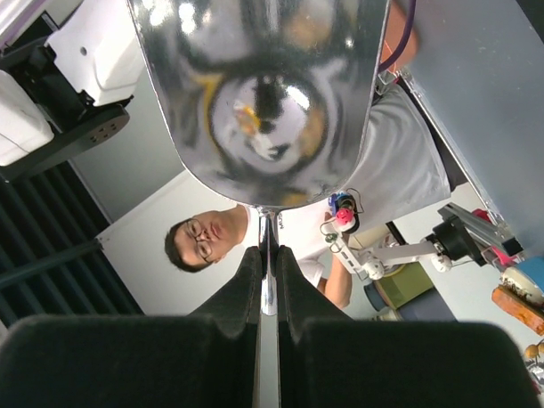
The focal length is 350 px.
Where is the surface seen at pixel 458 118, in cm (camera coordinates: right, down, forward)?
(28.9, -13.3, 53.4)

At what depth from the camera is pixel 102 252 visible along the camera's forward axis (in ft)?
9.068

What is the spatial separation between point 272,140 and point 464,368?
8.8cm

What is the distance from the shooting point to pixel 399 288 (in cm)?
223.3

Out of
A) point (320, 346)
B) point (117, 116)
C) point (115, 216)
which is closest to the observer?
point (320, 346)

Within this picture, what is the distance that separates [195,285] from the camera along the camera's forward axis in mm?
2624

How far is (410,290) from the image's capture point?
2.213m

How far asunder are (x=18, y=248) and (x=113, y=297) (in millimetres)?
748

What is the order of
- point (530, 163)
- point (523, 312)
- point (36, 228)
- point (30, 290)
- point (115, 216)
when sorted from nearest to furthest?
1. point (530, 163)
2. point (523, 312)
3. point (30, 290)
4. point (36, 228)
5. point (115, 216)

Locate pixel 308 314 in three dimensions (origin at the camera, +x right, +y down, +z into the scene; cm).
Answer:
(0.8, 2.4, 7.6)

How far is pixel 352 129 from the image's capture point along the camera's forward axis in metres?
0.110

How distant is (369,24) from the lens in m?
0.091

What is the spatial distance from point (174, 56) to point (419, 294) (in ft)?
7.826

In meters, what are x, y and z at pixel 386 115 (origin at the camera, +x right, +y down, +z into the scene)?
(0.317, -0.244, 0.960)

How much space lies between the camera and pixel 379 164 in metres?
0.965

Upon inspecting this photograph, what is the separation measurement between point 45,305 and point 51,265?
0.856 ft

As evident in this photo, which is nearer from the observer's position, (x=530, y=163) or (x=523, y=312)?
(x=530, y=163)

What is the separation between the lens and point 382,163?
0.963m

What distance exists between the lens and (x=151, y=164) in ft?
8.833

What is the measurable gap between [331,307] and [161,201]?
2.605 metres

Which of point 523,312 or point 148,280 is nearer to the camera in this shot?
point 523,312

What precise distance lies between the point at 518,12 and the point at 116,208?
116.31 inches

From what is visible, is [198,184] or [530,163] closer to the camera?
[530,163]
